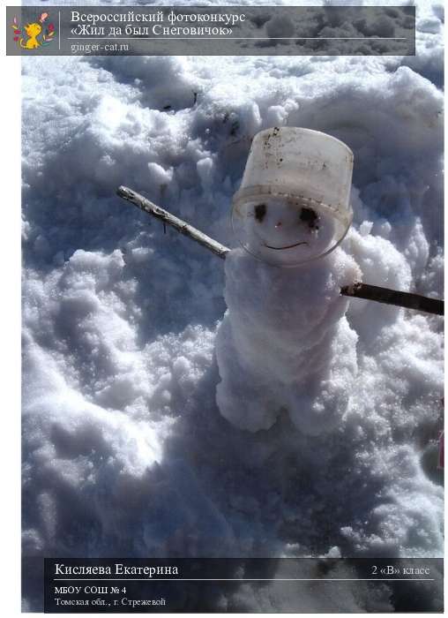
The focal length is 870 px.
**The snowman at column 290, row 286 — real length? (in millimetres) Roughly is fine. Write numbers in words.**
three hundred ninety-seven millimetres

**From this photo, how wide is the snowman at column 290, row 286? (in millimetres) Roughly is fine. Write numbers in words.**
one hundred seventy-seven millimetres

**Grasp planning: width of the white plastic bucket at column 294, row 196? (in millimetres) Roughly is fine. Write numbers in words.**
one hundred forty-six millimetres

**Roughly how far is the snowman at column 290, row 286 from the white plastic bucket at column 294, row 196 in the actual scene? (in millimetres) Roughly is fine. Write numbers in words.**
one hundred twenty-seven millimetres

